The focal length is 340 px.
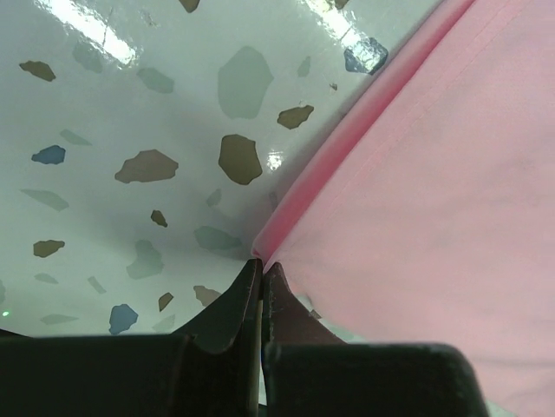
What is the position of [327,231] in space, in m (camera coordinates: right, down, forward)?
(0.019, 0.009, 0.146)

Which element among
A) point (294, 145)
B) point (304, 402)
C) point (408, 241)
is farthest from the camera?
point (408, 241)

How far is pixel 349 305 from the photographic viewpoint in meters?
0.172

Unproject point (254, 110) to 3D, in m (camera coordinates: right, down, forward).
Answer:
(-0.010, -0.035, 0.119)

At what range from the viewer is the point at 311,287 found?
0.162m

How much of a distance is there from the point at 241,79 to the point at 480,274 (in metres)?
0.153

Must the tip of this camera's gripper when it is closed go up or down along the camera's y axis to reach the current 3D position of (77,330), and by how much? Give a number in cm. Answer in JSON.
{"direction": "down", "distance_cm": 3.2}

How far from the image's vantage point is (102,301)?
6.00 inches

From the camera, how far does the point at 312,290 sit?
0.163m

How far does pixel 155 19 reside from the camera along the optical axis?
9.9 centimetres

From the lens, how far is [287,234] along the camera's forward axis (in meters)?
0.144

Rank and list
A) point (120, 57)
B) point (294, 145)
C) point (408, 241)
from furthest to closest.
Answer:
point (408, 241) > point (294, 145) > point (120, 57)

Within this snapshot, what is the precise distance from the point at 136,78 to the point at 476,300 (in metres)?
0.194

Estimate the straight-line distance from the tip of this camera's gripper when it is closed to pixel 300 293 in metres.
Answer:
0.026

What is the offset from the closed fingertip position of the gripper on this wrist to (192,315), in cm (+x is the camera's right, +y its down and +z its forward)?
(-3.7, 2.8, 2.0)

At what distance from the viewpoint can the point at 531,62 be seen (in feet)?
0.403

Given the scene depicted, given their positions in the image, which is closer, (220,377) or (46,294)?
(220,377)

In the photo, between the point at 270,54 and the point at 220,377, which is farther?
the point at 270,54

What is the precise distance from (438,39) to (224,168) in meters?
0.088

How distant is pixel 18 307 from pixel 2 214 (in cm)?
4.8

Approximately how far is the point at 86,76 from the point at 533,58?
0.507ft

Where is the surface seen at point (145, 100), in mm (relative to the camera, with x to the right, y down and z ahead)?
(-45, -37, 111)

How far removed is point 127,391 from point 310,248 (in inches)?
4.80

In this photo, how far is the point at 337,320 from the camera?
177mm

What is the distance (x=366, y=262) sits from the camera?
159 mm

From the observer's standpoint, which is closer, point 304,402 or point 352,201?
point 304,402

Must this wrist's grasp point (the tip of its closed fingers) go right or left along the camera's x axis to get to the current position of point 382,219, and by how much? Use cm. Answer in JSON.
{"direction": "right", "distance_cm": 5.2}
